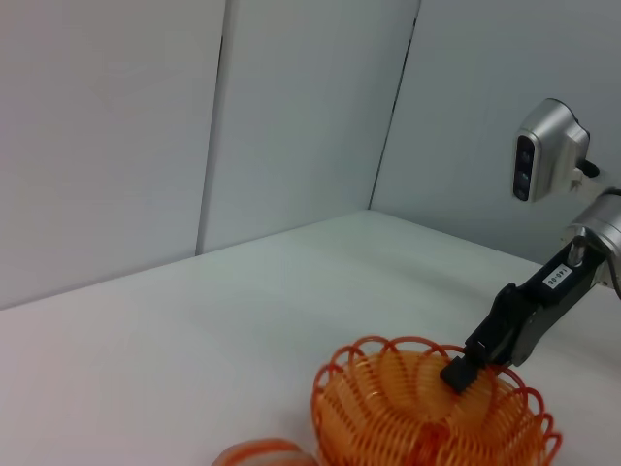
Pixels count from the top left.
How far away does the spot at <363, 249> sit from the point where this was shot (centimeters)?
I'd estimate 73.2 cm.
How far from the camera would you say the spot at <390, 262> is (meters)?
Somewhere near 0.708 m.
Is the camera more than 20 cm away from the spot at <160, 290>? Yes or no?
Yes.
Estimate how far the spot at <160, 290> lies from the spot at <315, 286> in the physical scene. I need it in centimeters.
Estimated: 15.6 cm.
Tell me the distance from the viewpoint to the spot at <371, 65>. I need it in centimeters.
I'd say 75.0 cm.
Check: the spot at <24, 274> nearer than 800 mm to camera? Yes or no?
Yes.
